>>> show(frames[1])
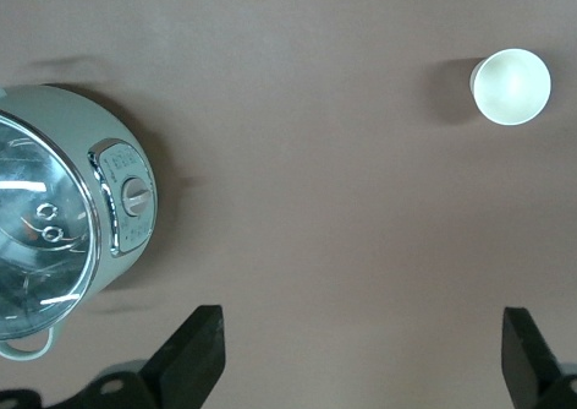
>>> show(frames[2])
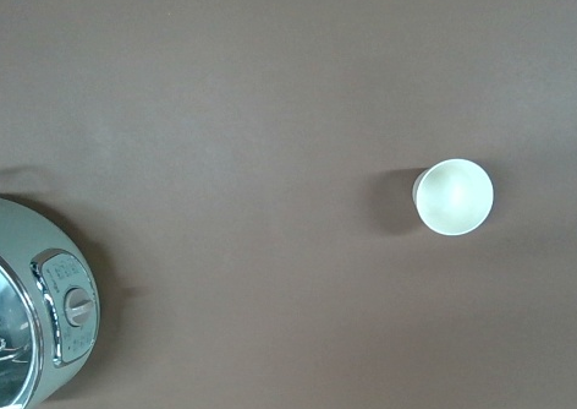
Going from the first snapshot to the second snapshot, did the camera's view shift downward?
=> no
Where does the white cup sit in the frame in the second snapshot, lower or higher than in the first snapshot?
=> lower
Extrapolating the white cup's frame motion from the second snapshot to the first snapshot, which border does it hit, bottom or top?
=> top
